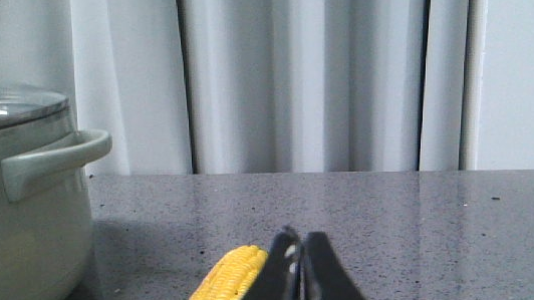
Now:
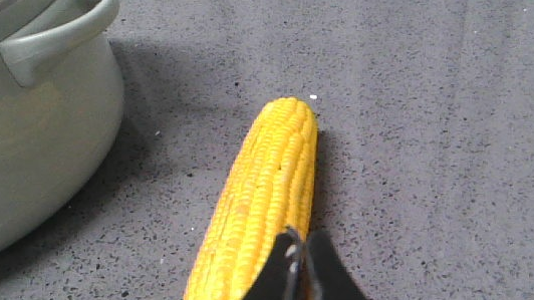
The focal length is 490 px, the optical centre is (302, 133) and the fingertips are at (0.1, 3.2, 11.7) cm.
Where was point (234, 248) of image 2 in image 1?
out of view
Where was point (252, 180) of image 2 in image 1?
out of view
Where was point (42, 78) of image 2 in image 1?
[28, 200]
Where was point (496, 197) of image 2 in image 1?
out of view
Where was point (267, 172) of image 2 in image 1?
[223, 295]
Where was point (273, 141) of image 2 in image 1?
[232, 273]
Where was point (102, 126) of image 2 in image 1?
[67, 266]
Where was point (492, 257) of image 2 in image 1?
out of view
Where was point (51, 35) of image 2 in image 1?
[49, 155]
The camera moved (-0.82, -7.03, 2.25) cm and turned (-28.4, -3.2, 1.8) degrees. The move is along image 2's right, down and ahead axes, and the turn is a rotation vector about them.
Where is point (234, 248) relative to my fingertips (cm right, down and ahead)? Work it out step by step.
Match in image 1: out of view, so can't triangulate
Estimated depth ≈ 22.4 cm
Right of the camera = (x - centre x) × depth / focal length = (234 - 302) × 22.4 / 490 = -3.1 cm
Down from the camera = (y - centre y) × depth / focal length = (248 - 133) × 22.4 / 490 = 5.3 cm
From the fingertips = (right, down, depth) - fingertips = (-3.1, 5.3, 22.4) - (0.1, 3.2, 11.7) = (-3.2, 2.1, 10.7) cm
Between the fingers? no
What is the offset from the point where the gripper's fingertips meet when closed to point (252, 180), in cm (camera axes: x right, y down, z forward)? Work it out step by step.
Match in image 1: out of view, so can't triangulate
Estimated depth ≈ 25.4 cm
Right of the camera = (x - centre x) × depth / focal length = (252 - 302) × 25.4 / 490 = -2.6 cm
Down from the camera = (y - centre y) × depth / focal length = (180 - 133) × 25.4 / 490 = 2.4 cm
From the fingertips = (right, down, depth) - fingertips = (-2.6, 2.4, 25.4) - (0.1, 3.2, 11.7) = (-2.7, -0.8, 13.7) cm
Between the fingers? no
